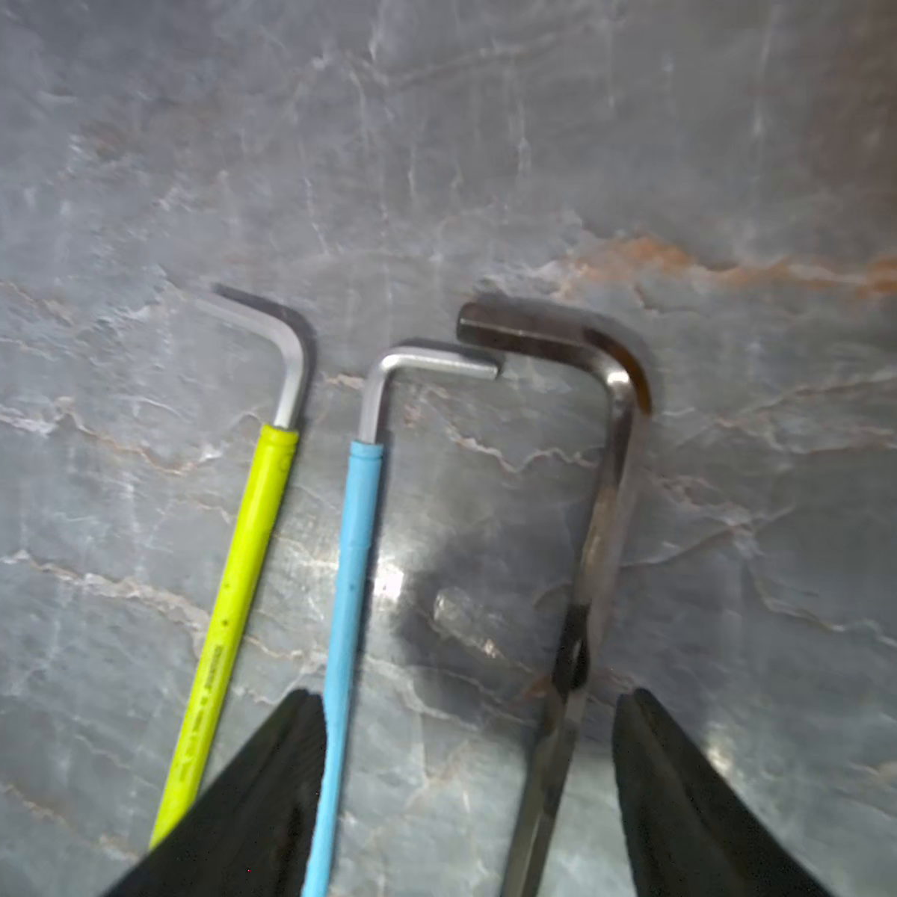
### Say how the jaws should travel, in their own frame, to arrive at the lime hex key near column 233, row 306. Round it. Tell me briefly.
I'd say 5 centimeters left, 6 centimeters up and 6 centimeters forward.

